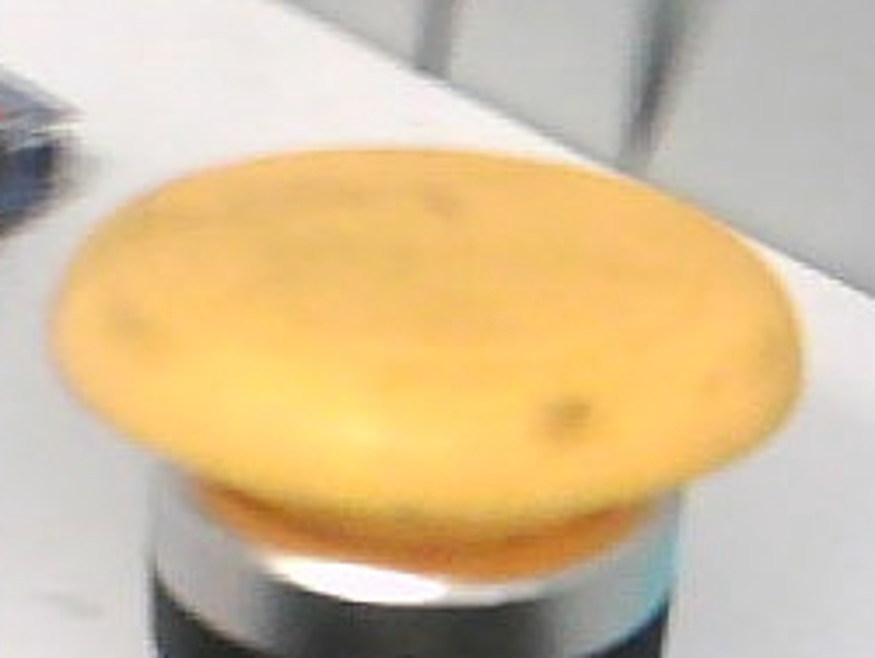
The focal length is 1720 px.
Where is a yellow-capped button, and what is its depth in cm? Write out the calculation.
Pixel: (407, 344)
Edges: (57, 346), (799, 346)
Apparent size = 799 - 57 = 742 px
True size ≈ 4.0 cm
Distance = focal length × true size / apparent size = 1720 × 4.0 / 742 = 9.3 cm
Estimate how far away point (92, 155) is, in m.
0.541
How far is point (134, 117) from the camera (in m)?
0.557
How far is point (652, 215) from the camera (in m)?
0.103
